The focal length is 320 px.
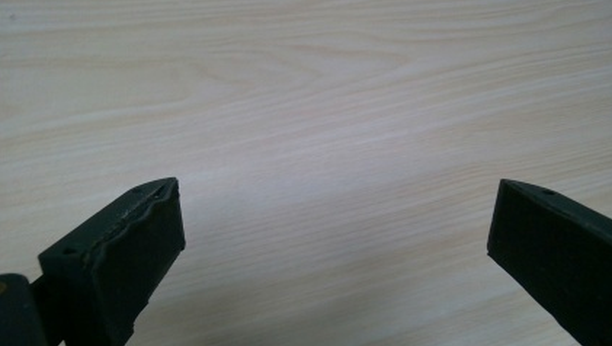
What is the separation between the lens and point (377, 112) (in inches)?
6.71

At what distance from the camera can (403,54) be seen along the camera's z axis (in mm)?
191

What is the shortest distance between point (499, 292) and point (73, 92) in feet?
0.71

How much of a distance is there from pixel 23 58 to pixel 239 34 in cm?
10.8

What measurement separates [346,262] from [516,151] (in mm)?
115

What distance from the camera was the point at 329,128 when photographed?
16.3 cm

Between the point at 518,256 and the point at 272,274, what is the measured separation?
3.31 inches

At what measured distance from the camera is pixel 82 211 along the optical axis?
0.420 ft

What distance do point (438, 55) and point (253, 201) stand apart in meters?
0.15

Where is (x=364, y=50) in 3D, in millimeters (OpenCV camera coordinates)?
(35, -74, 188)

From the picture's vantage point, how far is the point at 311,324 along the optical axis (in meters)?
0.12

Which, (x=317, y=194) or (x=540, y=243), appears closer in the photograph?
(x=540, y=243)

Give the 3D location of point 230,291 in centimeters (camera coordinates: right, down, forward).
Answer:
(-2.9, 4.6, 12.1)

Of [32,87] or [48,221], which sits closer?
[48,221]

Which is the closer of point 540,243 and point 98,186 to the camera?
point 540,243

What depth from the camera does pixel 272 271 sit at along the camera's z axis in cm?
12.6

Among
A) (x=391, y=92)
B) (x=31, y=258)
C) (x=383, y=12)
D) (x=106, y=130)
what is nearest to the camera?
(x=31, y=258)

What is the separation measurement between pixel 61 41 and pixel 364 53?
0.17 m

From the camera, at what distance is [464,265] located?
137mm

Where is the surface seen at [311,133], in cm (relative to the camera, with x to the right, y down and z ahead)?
(0.3, -2.0, 16.0)

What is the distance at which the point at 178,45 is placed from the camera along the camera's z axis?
17.3 centimetres

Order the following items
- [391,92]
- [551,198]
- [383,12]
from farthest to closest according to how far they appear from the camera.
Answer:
1. [383,12]
2. [391,92]
3. [551,198]

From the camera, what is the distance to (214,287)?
4.78 inches
